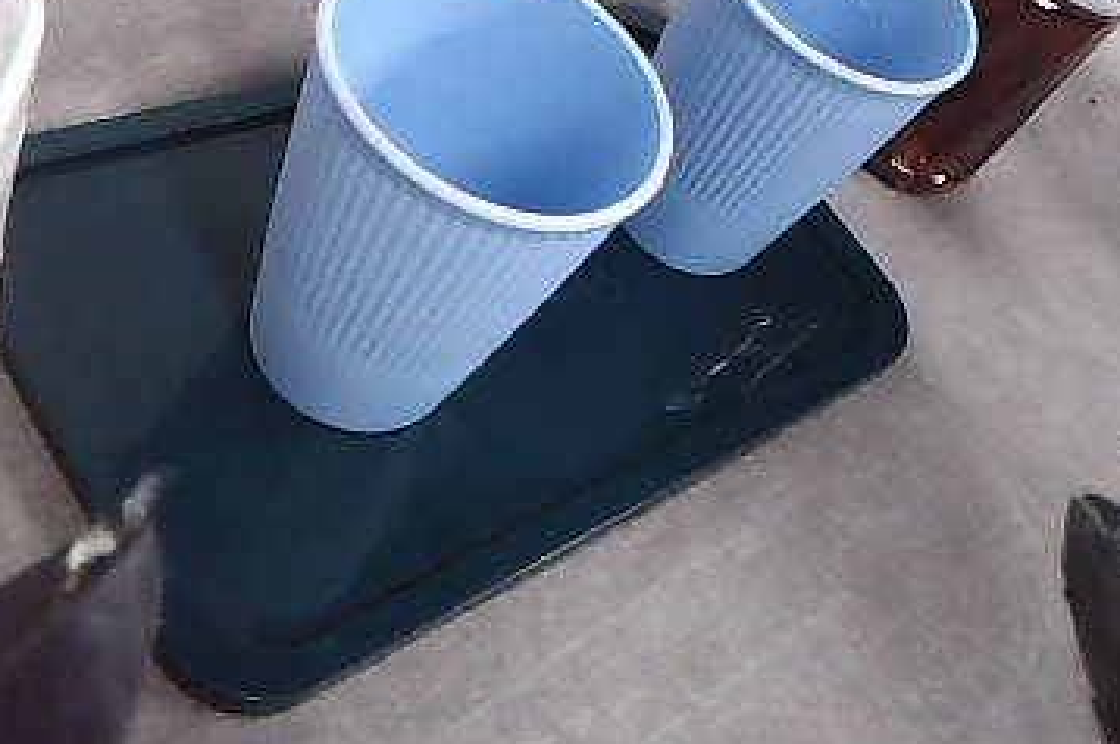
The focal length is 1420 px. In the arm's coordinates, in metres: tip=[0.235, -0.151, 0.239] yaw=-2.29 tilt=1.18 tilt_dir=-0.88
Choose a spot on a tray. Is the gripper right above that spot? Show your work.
Tray: at (530, 486)
Going straight down, the gripper lands: below the image
Error right in the image ≈ 0.056 m
Error up in the image ≈ 0.154 m
Image right, in the arm's axes = (cos(yaw), sin(yaw)) = (cos(-2.29), sin(-2.29)) = (-0.659, -0.752)
Image up, in the arm's axes = (-sin(yaw), cos(yaw)) = (0.752, -0.659)
Move = error right * image right + error up * image up = 0.056 * (-0.659, -0.752) + 0.154 * (0.752, -0.659) = (0.079, -0.144) m
New position = tip + move = (0.235, -0.151) + (0.079, -0.144) = (0.314, -0.295) m
Distance to move = sqrt(0.079^2 + (-0.144)^2) = 0.164 m
Lined up (within 0.02 m)? 0.164 >= 0.02, so no
